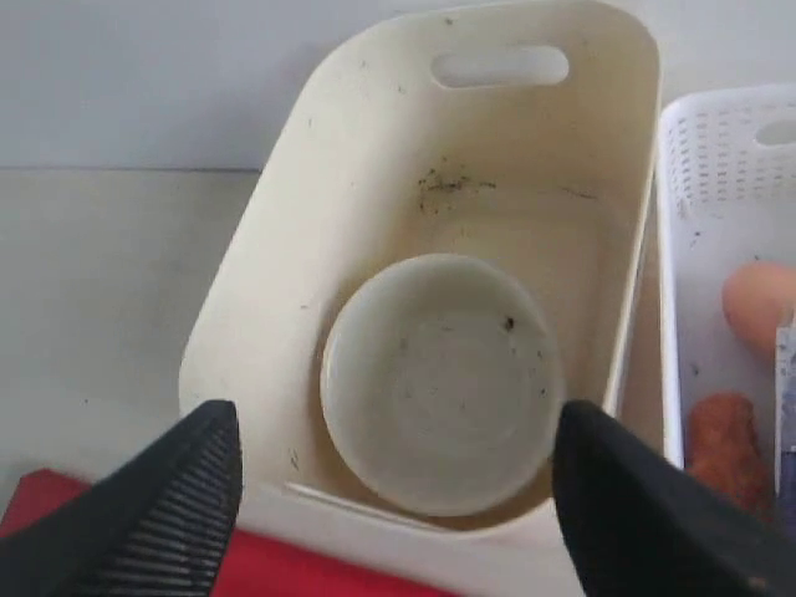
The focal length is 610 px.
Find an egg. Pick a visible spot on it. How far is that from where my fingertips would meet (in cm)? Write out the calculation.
Where the fingertips would meet: pixel (403, 446), depth ≈ 12.0 cm
Egg: pixel (759, 295), depth ≈ 29.5 cm
Forward = object depth - fingertip depth = 29.5 - 12.0 = 17.5 cm
Right of the fingertips ≈ 17.2 cm
Down from the fingertips ≈ -2.4 cm
Total distance = sqrt(forward^2 + right^2 + down^2) = sqrt(17.5^2 + 17.2^2 + (-2.4)^2) = 24.7 cm
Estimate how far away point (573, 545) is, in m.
0.111
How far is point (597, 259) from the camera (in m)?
0.374
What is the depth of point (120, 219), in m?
0.568
